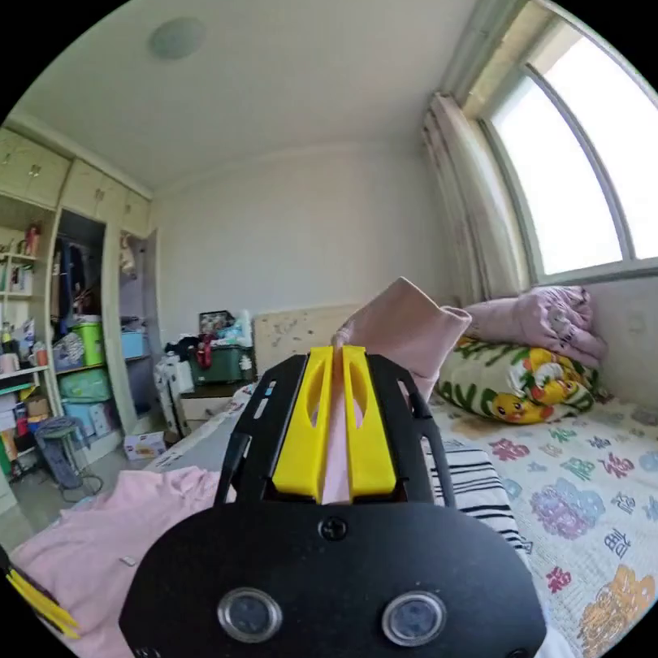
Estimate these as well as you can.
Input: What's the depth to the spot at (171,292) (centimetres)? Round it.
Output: Looks like 257 cm.
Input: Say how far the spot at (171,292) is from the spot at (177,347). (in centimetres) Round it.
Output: Approximately 91 cm.
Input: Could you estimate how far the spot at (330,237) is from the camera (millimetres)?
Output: Around 2528 mm.
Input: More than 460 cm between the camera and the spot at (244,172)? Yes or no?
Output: No.
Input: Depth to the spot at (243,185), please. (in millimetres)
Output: It's 2580 mm away.
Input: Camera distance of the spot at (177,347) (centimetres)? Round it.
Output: It's roughly 210 cm from the lens.
